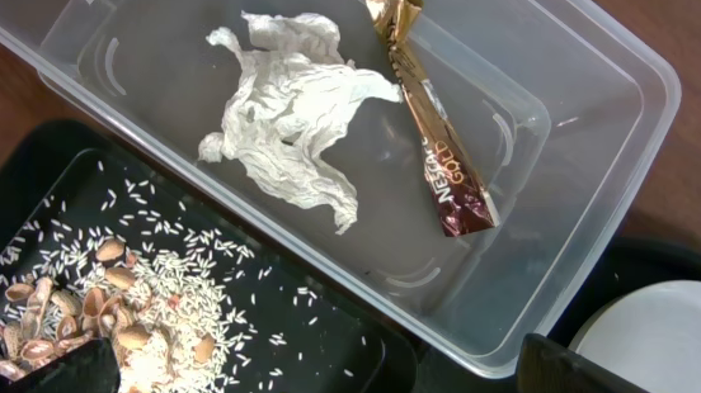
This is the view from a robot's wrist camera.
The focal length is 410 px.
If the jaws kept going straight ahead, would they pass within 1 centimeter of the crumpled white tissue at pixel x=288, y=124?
Nope.

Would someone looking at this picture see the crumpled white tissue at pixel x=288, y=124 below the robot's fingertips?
Nope.

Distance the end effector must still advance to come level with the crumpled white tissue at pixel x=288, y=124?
Approx. 17.7 centimeters.

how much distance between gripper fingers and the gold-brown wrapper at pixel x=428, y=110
Approx. 21.7 centimeters.

